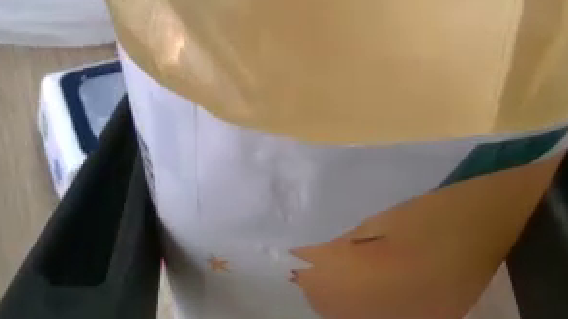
is pixel (273,246) behind pixel (99,24) depth-wise
Write 1 for yes and 0 for no.
0
is pixel (105,231) behind pixel (507,308) depth-wise
Write 1 for yes and 0 for no.
0
is pixel (265,203) behind pixel (33,91) depth-wise
Write 1 for yes and 0 for no.
0
Judging from the image, how far is pixel (105,231) from pixel (33,91) in cm? Round it. Leave out the unit.
48
